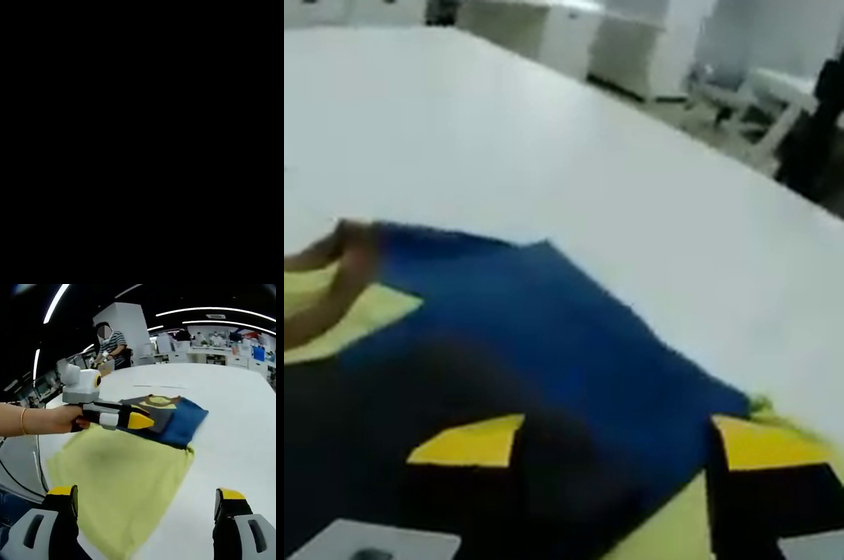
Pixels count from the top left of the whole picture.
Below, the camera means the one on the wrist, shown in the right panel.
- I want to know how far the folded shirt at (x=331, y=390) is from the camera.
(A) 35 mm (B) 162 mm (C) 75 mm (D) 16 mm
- B
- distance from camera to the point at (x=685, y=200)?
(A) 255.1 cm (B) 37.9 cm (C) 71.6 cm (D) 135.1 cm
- B
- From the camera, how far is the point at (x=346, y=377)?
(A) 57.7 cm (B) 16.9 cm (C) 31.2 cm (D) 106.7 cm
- B
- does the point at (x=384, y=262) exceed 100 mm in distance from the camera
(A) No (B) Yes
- B
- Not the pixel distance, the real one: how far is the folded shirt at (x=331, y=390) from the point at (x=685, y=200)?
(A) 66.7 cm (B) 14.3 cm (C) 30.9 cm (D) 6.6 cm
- C
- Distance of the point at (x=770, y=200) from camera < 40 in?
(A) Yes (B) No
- A
